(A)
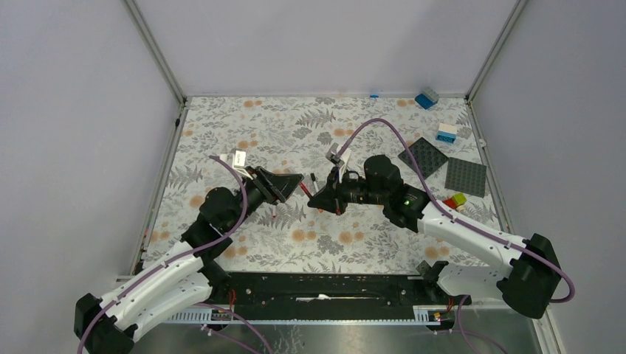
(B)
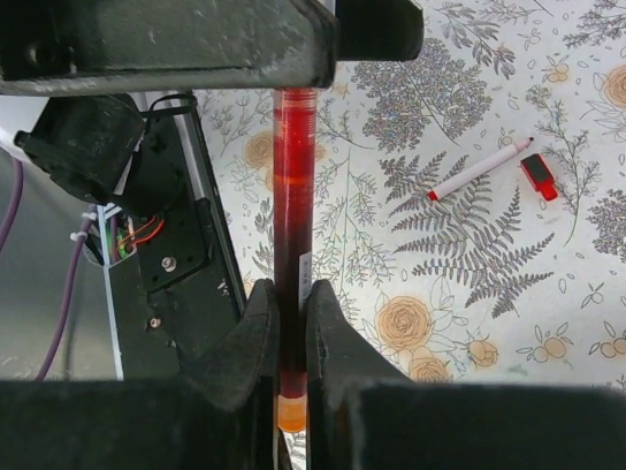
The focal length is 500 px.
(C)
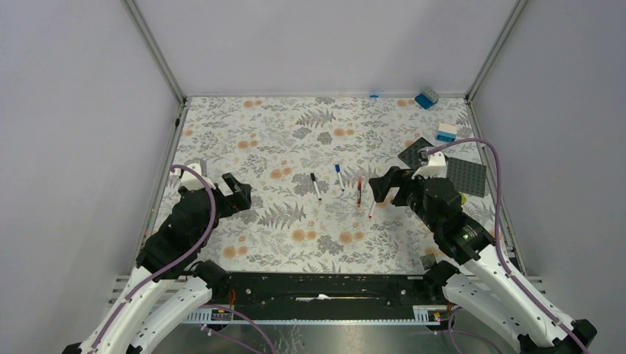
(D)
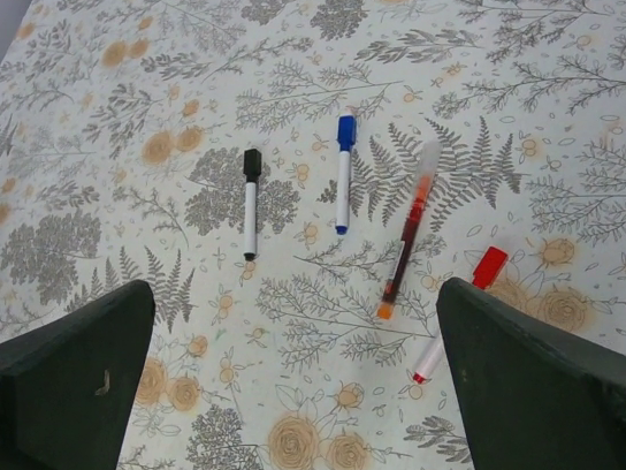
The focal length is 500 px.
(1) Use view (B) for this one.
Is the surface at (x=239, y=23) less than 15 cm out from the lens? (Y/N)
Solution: Y
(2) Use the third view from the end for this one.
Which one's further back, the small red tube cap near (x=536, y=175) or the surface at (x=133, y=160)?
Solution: the surface at (x=133, y=160)
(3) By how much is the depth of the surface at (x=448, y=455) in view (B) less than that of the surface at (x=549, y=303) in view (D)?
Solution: 29.6 cm
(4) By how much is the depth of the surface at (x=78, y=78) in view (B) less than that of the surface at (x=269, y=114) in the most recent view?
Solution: 36.1 cm
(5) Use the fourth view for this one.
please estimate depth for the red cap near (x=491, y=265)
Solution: roughly 33.9 cm
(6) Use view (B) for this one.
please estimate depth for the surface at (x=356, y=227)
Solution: roughly 40.5 cm
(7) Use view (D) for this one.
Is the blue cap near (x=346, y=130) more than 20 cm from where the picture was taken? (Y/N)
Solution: Y
